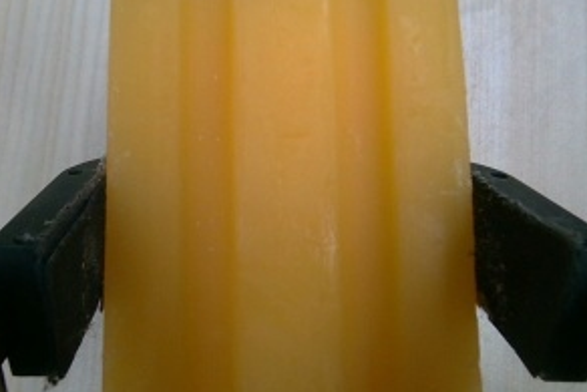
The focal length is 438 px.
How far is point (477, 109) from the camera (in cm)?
17.0
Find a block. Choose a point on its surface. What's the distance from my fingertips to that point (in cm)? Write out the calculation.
Where the fingertips would meet: at (278, 186), depth ≈ 11.4 cm
Block: at (288, 188), depth ≈ 7.2 cm
Forward = object depth − fingertip depth = 7.2 − 11.4 = -4.2 cm
Right of the fingertips ≈ -0.2 cm
Down from the fingertips ≈ -0.2 cm
Total distance = √(forward² + right² + down²) = √((-4.2)² + (-0.2)² + (-0.2)²) = 4.2 cm
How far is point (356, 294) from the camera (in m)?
0.071
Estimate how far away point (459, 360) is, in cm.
7.0
